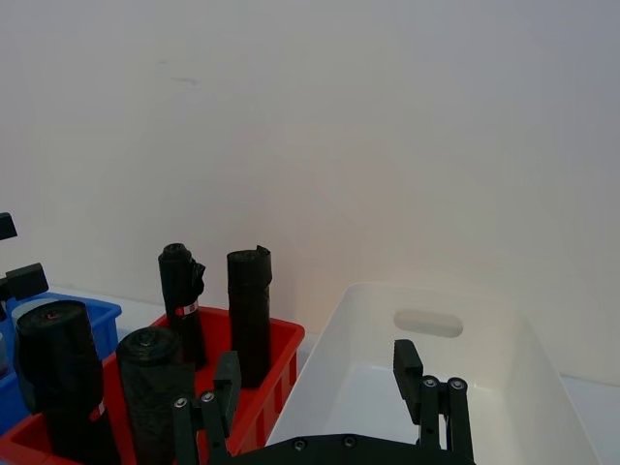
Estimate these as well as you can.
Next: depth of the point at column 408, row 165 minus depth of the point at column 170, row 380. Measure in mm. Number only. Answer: 213
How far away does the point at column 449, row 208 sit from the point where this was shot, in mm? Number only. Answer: 461
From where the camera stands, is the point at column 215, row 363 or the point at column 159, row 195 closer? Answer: point at column 215, row 363
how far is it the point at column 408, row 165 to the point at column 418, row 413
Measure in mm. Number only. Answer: 362
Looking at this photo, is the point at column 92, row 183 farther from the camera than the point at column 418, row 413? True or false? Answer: True
